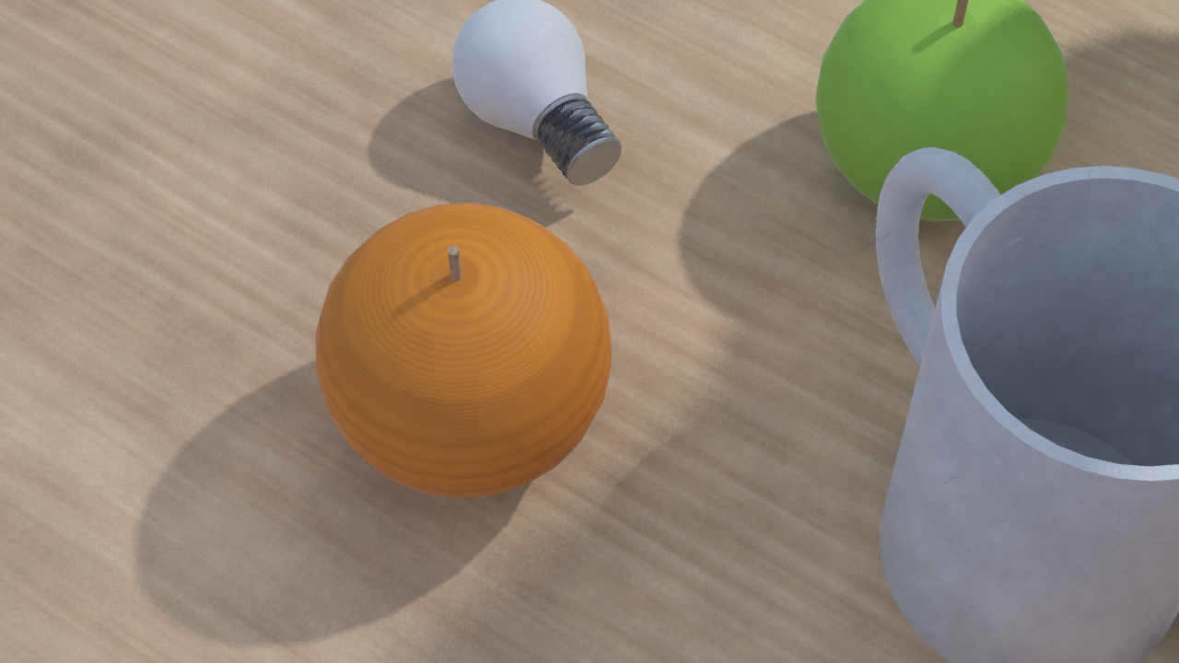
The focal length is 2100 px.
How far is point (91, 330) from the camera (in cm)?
52.5
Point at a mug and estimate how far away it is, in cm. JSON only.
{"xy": [1069, 368], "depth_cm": 48.5}
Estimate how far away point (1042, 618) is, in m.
0.442
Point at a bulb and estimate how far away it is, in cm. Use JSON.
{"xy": [534, 84], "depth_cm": 53.0}
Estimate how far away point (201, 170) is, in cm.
55.1
